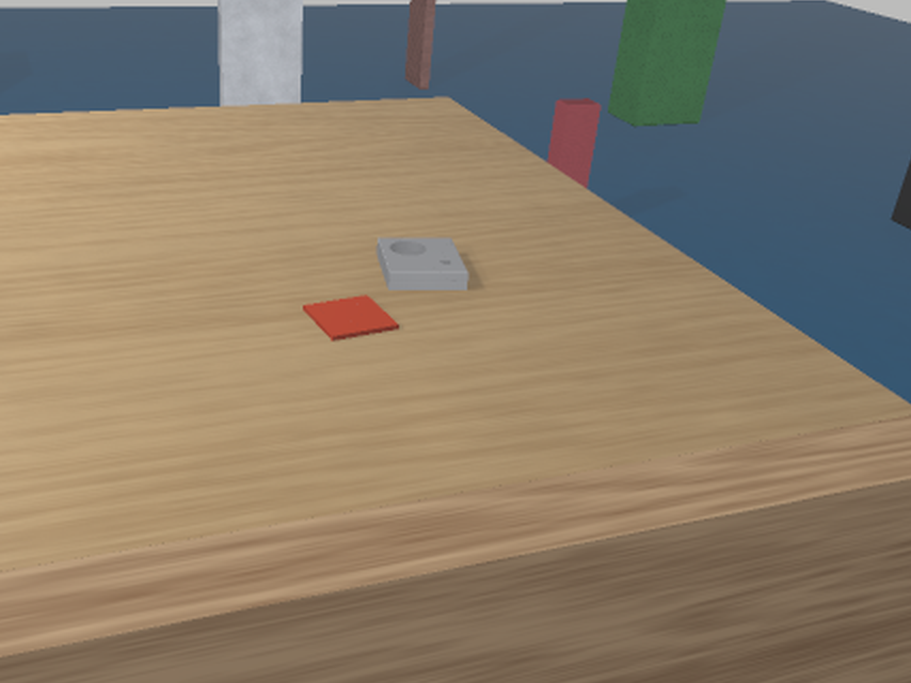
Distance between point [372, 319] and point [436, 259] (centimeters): 9.7
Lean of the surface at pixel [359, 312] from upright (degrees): 90
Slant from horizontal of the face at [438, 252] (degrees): 1
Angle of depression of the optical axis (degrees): 27
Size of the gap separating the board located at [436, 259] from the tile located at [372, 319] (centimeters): 2.3
